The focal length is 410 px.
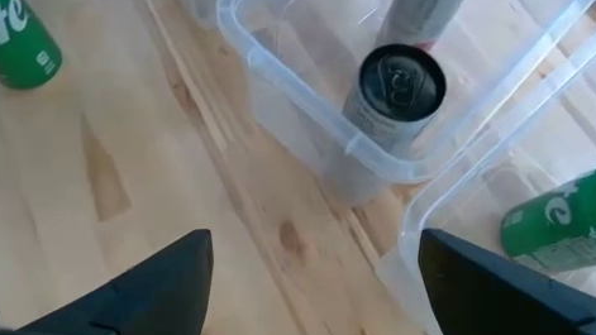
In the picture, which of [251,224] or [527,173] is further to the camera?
[527,173]

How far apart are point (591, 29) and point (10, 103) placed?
0.645 m

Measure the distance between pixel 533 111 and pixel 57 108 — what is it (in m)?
0.425

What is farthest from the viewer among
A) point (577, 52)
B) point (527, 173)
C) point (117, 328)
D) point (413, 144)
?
point (527, 173)

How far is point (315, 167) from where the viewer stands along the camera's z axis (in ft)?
1.309

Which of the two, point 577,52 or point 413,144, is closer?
point 413,144

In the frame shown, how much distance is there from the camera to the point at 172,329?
0.246ft

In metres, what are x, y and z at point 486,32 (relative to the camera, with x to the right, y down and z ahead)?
(0.216, -0.155, 0.480)

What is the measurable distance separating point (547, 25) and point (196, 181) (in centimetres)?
31.0

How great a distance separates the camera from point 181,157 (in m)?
0.391

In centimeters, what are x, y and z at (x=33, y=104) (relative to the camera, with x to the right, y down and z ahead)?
(-26.3, -6.3, 39.7)

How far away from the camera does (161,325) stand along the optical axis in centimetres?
7.0

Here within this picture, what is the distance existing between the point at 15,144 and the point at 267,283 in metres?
0.274

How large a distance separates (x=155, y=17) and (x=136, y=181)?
19.1cm

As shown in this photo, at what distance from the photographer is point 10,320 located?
32.6cm

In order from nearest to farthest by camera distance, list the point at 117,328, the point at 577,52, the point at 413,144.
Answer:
the point at 117,328, the point at 413,144, the point at 577,52

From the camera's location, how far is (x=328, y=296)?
1.174 feet

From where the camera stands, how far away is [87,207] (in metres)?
0.366

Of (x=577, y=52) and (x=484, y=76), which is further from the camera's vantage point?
(x=484, y=76)

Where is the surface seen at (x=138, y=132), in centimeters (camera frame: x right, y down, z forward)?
(-15.6, -3.5, 39.6)

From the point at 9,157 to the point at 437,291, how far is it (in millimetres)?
415

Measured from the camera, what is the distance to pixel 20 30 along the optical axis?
34.2 cm

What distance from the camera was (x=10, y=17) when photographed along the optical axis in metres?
0.327
